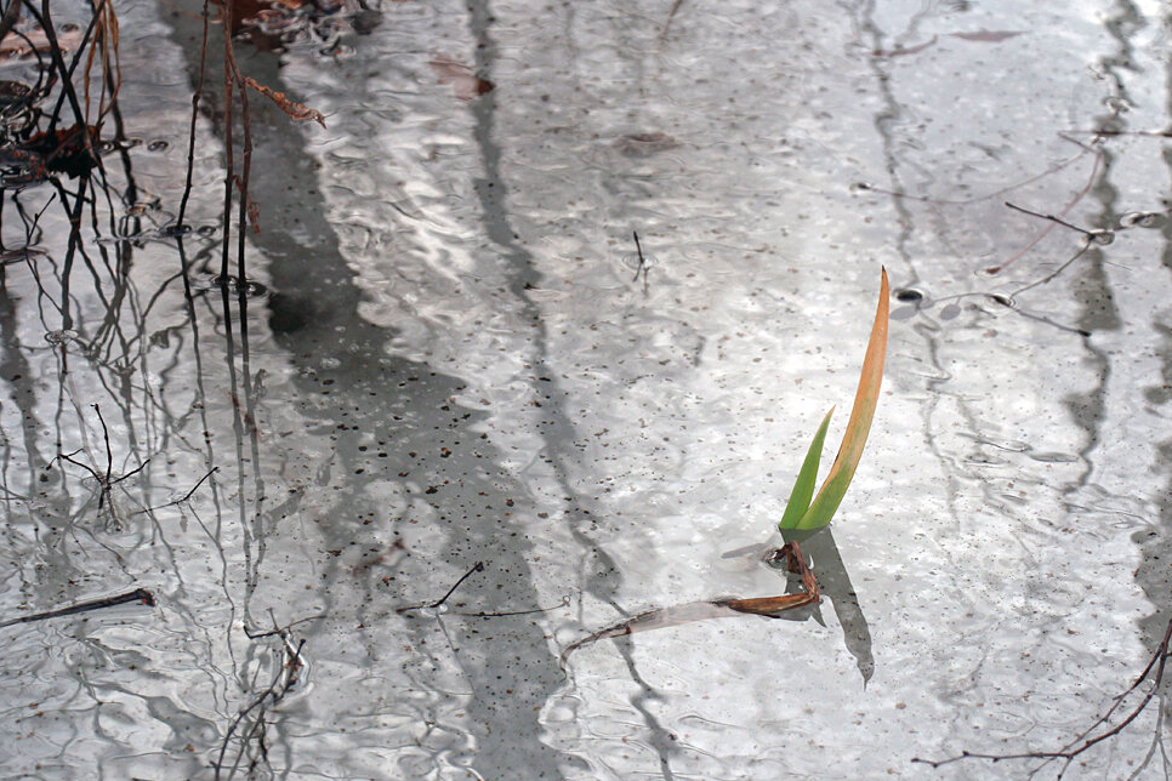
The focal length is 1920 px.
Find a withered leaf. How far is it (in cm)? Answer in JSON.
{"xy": [772, 603], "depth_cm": 110.6}
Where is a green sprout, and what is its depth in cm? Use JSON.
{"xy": [852, 439], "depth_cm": 109.7}
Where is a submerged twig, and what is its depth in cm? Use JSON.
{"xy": [35, 617], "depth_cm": 108.0}
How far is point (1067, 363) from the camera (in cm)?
127.5
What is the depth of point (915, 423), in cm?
122.3
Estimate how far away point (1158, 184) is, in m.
1.47
